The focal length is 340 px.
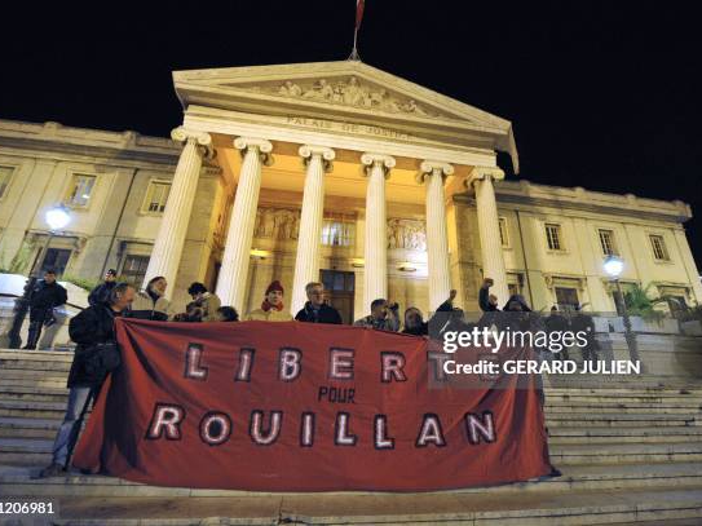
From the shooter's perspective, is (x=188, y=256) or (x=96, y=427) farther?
(x=188, y=256)

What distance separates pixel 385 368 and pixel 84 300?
1168cm

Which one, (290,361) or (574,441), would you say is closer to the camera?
(290,361)

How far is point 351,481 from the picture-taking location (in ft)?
11.0

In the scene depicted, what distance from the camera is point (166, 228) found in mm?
12316

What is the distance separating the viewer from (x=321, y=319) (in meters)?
5.19

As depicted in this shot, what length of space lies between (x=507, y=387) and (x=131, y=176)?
65.2ft

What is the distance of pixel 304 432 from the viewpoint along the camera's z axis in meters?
3.48

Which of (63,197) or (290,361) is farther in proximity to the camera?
(63,197)

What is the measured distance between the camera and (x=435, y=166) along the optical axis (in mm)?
15175

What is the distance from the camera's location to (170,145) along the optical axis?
59.5ft

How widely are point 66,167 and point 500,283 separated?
21.6 metres

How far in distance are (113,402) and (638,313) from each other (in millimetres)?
19690

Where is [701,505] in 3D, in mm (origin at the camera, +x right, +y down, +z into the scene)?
(3550, 2459, 3404)

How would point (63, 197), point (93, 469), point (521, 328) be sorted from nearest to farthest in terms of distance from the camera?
point (93, 469), point (521, 328), point (63, 197)

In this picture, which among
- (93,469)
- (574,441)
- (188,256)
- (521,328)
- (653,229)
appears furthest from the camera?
(653,229)

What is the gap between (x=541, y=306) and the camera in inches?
711

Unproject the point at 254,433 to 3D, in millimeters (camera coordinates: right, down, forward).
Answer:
(-963, 1700, 3433)

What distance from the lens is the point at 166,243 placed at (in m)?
12.1

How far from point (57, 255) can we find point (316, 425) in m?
18.3

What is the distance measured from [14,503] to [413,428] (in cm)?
357

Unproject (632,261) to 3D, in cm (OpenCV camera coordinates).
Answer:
(1699, -8, 2032)

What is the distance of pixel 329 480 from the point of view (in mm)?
3316
